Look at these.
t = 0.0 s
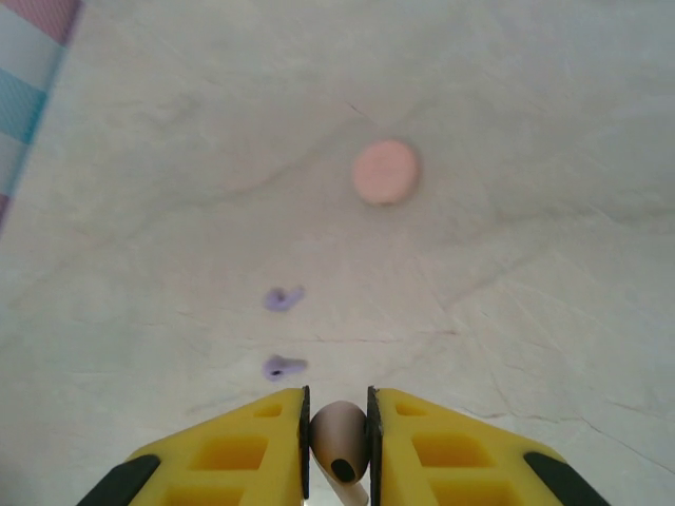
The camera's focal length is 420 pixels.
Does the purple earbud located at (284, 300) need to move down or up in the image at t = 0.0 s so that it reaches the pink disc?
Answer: up
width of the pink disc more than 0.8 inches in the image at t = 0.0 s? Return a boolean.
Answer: true
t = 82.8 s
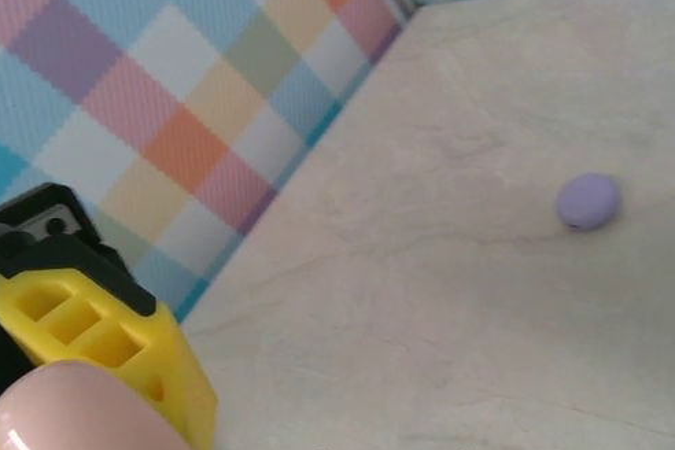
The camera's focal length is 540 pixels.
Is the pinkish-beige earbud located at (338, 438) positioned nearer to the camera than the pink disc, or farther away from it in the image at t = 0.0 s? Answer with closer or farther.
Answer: closer
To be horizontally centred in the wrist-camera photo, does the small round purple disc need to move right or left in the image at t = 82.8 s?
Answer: left
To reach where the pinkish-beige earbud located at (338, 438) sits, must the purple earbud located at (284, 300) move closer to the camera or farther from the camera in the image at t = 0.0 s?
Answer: closer
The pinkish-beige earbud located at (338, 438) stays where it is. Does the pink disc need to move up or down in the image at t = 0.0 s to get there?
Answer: down
